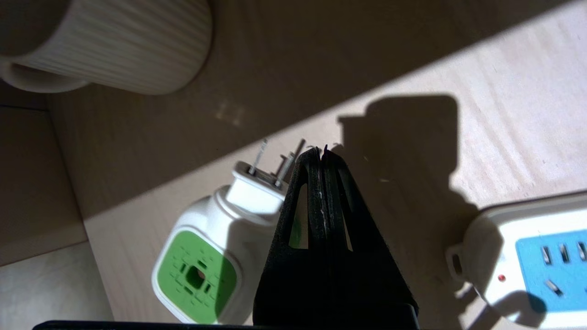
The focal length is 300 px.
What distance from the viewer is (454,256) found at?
16.3 cm

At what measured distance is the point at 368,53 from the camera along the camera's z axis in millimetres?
175

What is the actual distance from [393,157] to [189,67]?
5.71 inches

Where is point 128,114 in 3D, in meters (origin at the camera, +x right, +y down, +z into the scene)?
(-0.133, -0.044, 0.238)

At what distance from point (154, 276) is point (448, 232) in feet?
0.510

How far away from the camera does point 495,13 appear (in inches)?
6.03

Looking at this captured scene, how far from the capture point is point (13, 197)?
22.4cm

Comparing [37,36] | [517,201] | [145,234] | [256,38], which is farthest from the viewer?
[145,234]

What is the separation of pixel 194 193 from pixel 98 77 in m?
0.096

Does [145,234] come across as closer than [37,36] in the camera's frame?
No

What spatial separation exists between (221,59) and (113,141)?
0.391 ft

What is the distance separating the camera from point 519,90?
152 millimetres

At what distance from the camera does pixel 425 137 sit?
6.64 inches

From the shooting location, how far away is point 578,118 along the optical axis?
0.476 ft

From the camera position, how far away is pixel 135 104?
0.235 meters

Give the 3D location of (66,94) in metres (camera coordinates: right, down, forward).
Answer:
(-0.200, -0.066, 0.260)

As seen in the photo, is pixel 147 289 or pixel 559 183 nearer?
pixel 559 183

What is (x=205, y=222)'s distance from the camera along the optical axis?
126 millimetres

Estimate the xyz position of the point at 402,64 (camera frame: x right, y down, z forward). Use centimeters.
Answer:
(6.3, -6.0, 17.0)

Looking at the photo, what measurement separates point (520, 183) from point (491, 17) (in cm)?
8.8

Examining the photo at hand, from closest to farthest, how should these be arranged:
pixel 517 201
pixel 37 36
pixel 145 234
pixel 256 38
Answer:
pixel 37 36 < pixel 517 201 < pixel 256 38 < pixel 145 234

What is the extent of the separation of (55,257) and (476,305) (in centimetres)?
32.3
